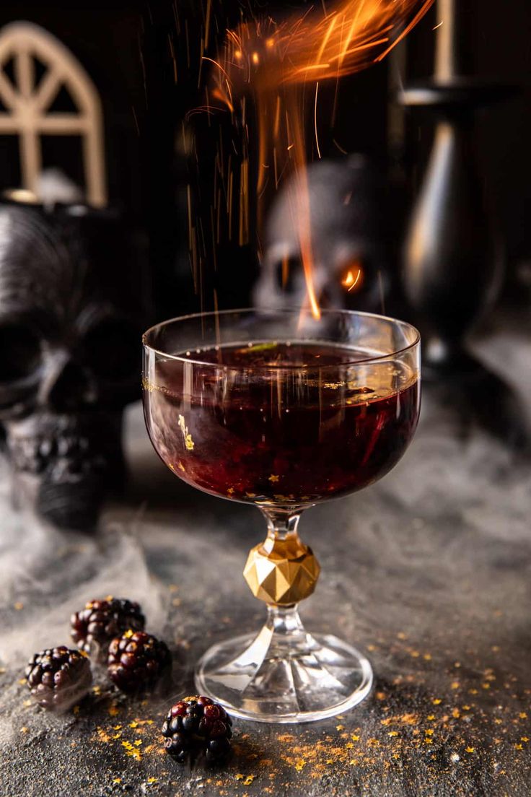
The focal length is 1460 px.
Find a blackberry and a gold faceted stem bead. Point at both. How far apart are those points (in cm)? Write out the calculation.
Blackberry: pixel (104, 624), depth ~ 50.3 cm
Gold faceted stem bead: pixel (282, 571), depth ~ 47.8 cm
Gap in the image plane ~ 6.5 cm
Depth gap = 50.3 - 47.8 = 2.5 cm
Distance = sqrt(gap in the image plane**2 + depth gap**2) = sqrt(6.5**2 + 2.5**2) = 7.0 cm
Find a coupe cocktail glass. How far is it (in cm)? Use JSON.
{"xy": [283, 462], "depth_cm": 44.3}
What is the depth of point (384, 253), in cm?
74.6
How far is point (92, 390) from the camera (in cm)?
61.7
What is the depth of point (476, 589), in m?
0.54
